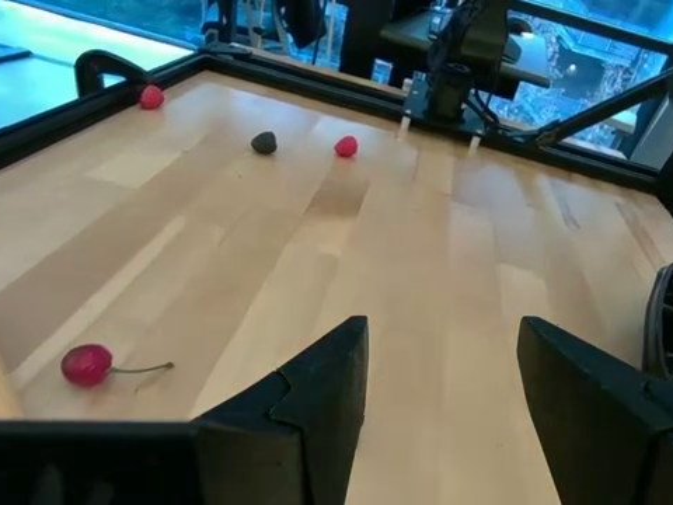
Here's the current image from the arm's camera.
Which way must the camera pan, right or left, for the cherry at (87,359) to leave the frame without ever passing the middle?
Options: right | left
right
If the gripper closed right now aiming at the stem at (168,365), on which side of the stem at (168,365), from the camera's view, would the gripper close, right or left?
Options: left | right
right
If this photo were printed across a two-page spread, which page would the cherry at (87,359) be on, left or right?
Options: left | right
left
